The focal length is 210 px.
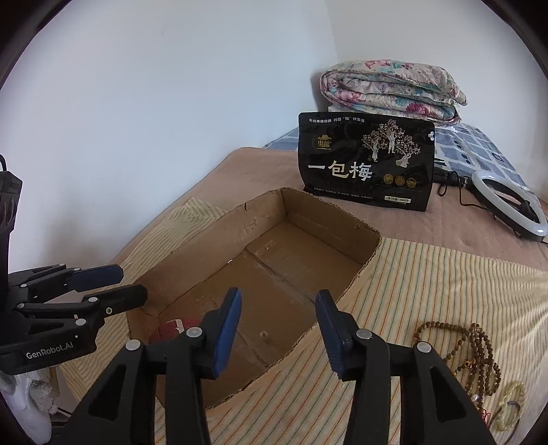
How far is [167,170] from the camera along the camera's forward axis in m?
0.442

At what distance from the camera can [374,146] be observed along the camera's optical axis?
287 millimetres

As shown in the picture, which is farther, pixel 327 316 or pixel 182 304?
pixel 182 304

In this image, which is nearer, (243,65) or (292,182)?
(292,182)

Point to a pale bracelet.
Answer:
(512, 403)

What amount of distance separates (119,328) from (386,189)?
47.3 centimetres

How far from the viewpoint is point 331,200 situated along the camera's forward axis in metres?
0.363

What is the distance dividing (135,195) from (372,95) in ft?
3.397

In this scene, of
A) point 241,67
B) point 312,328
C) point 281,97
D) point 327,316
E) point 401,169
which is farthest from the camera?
point 281,97

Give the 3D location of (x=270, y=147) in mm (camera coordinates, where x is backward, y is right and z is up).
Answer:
(-665, -18, 305)

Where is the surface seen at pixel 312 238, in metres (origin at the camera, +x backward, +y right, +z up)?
(-0.288, 0.051, 0.000)

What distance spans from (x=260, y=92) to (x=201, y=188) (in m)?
0.423

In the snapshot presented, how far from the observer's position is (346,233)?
0.239 metres

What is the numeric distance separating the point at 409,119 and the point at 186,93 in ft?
1.613

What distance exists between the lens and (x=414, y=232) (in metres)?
0.268

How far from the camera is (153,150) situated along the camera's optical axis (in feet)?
1.297

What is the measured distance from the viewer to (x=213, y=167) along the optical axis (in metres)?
0.558

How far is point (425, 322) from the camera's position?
17.1cm
